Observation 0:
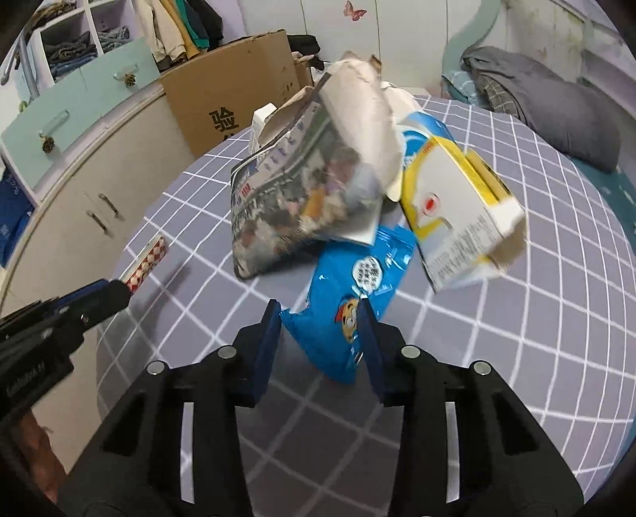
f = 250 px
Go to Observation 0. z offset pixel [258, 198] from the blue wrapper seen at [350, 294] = 2.3 centimetres
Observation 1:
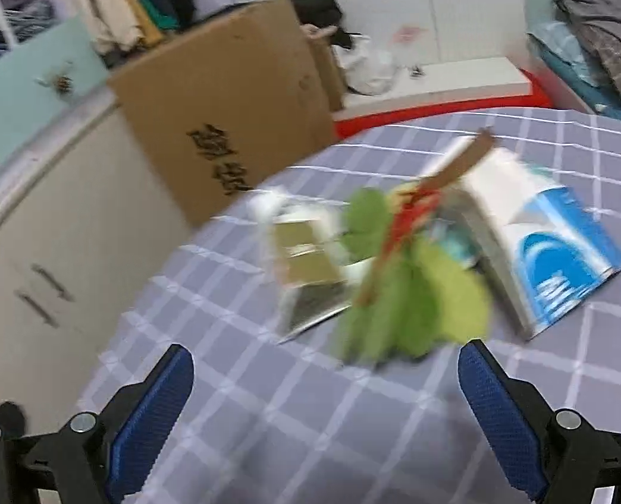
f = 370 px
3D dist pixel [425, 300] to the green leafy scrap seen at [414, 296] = 0.6 centimetres
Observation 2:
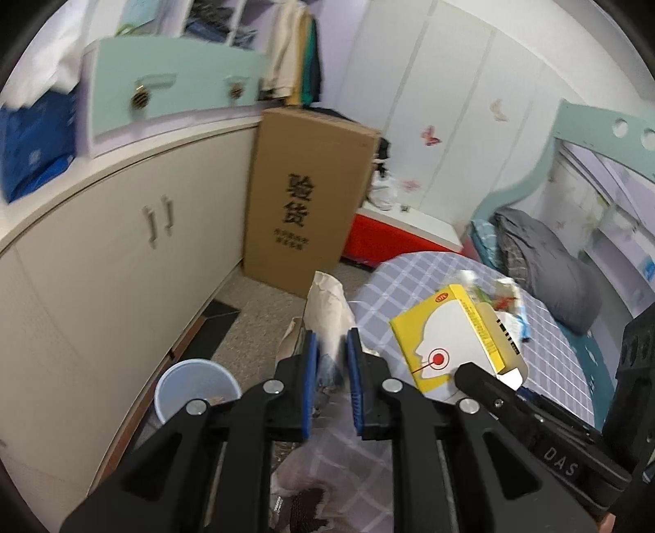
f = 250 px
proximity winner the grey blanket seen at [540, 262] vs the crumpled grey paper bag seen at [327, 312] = the crumpled grey paper bag
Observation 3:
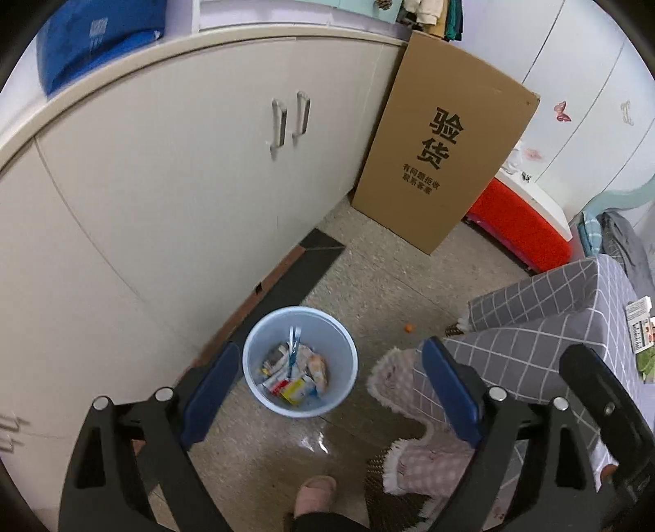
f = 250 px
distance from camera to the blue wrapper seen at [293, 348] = 70.2 centimetres
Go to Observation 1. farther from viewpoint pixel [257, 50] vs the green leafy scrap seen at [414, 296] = pixel [257, 50]
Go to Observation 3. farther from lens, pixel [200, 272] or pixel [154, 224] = pixel [200, 272]
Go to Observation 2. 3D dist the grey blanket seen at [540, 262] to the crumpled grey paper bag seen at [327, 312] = 133.8 centimetres
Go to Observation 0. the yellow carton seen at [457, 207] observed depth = 11.7 centimetres
